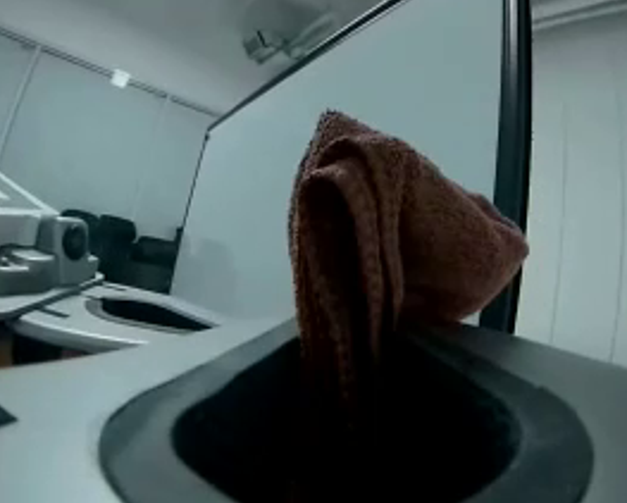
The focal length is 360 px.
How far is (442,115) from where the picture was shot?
0.908ft

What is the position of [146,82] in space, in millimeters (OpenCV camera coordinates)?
(-1603, -1483, 2968)

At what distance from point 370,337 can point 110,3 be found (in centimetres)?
388.1

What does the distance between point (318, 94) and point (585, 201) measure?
5.544ft

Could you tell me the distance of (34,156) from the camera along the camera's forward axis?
256.0cm

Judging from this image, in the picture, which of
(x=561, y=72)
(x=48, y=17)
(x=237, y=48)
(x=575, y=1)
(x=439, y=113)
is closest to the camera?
(x=439, y=113)

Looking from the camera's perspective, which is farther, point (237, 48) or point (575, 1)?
point (237, 48)

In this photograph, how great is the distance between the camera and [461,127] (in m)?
0.257

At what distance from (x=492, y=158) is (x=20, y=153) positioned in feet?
11.302

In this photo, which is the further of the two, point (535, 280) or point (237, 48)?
point (237, 48)

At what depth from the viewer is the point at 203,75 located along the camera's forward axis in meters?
3.266

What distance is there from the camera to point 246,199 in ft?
2.388

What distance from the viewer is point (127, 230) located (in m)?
3.025

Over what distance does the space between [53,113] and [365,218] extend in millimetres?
3517

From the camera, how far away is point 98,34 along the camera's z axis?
8.659 ft

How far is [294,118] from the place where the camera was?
1.864ft

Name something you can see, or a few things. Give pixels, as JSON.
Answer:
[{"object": "rust-red terry cloth", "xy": [382, 220]}]

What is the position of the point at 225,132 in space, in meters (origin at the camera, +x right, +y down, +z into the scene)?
(-0.264, -0.337, 1.003)
